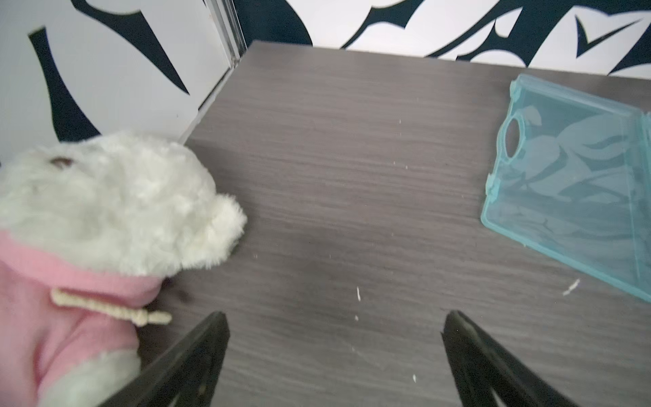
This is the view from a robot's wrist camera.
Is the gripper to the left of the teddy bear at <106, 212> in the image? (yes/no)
No.
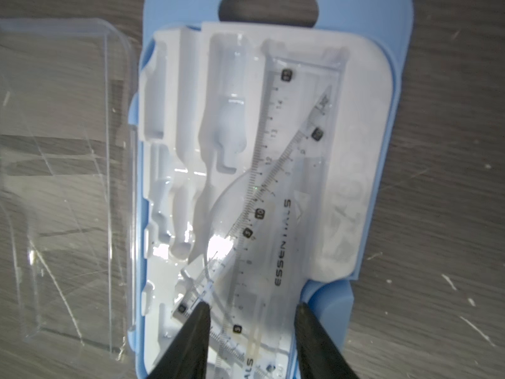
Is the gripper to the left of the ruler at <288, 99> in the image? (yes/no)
Yes.
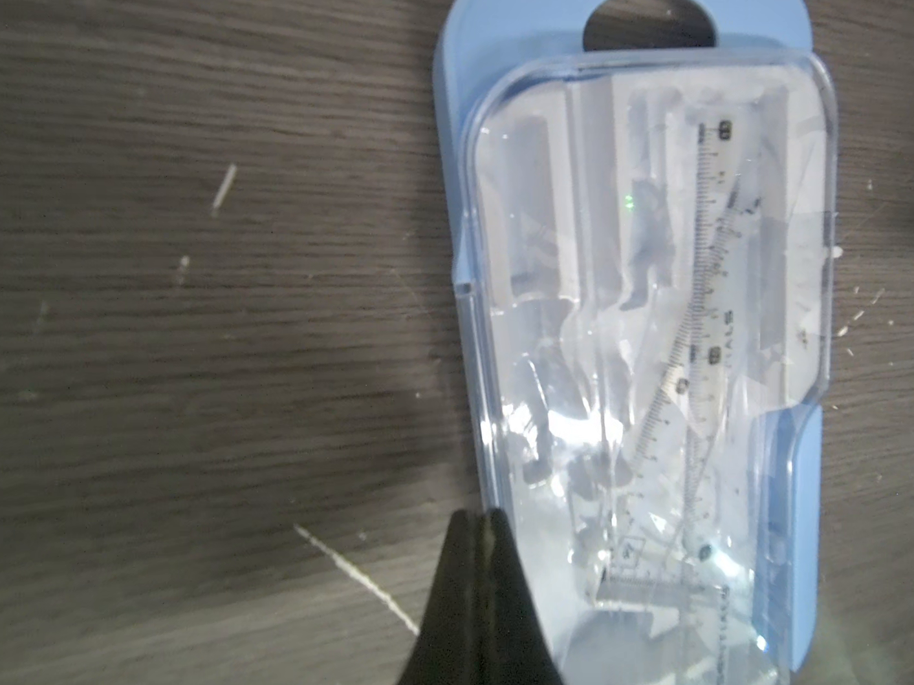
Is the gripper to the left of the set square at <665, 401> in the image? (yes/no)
Yes.
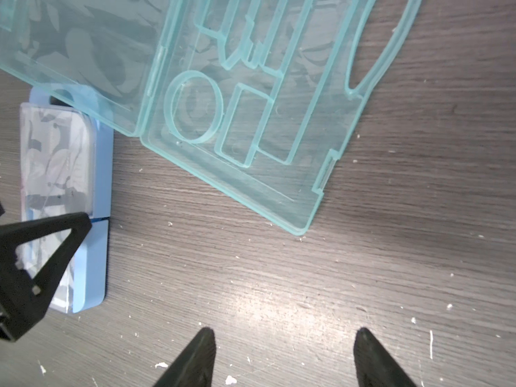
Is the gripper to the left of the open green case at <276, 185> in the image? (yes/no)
No.
